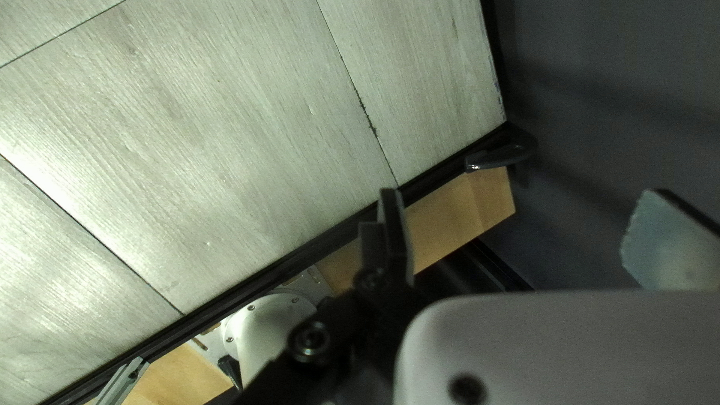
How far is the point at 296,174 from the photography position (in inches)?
17.85

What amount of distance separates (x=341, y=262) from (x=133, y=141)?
0.284 meters

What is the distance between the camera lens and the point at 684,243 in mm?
125

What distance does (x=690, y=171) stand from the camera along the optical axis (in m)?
0.378

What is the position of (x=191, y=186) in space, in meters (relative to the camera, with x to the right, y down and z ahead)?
(-0.169, -0.013, 0.418)

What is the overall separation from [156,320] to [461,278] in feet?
2.000

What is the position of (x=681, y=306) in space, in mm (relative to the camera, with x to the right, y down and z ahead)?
(65, 22, 81)

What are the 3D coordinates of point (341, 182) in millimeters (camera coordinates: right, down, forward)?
(-15, -20, 480)

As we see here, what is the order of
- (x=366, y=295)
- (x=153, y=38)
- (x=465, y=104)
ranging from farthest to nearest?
(x=465, y=104)
(x=153, y=38)
(x=366, y=295)

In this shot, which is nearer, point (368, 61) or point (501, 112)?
point (368, 61)

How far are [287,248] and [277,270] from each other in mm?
29

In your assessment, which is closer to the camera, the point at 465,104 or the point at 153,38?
the point at 153,38

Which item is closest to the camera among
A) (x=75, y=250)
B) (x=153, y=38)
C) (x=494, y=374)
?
(x=494, y=374)

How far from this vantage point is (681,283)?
0.125m

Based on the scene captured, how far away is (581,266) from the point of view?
0.600m

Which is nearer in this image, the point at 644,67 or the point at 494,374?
the point at 494,374

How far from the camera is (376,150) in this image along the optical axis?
475 mm

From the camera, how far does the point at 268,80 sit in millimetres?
394

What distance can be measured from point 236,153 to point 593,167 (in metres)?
0.415

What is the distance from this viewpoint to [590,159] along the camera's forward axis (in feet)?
1.599

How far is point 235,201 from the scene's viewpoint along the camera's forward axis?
443mm

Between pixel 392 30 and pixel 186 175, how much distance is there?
257 mm

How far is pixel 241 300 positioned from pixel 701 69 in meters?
0.511
